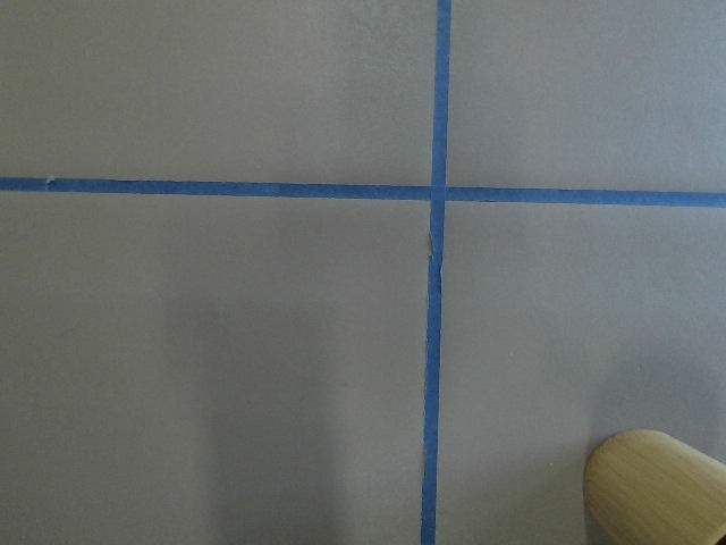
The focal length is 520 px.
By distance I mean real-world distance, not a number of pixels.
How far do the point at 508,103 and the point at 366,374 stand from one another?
0.219m

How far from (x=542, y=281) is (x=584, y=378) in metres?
0.074

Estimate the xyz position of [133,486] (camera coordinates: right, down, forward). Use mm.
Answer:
(-166, 155, 375)

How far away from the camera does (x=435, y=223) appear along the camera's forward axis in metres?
0.377

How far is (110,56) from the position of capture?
387 millimetres

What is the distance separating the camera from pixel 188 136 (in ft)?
1.258

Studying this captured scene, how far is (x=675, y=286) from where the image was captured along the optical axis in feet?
1.215

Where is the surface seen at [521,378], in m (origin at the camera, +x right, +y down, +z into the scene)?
(0.111, 0.076, 0.371)

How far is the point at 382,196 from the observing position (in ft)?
1.241

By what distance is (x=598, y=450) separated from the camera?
0.365 meters

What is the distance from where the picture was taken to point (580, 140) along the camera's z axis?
1.233 ft

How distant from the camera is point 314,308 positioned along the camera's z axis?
37.7 cm

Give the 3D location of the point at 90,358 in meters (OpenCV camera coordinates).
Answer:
(-0.198, 0.063, 0.379)

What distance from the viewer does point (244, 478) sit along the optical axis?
37.3cm

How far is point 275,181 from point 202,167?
0.054 meters

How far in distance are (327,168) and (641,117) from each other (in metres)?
0.228

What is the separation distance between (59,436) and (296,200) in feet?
0.793

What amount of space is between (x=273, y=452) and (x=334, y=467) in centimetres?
4.4
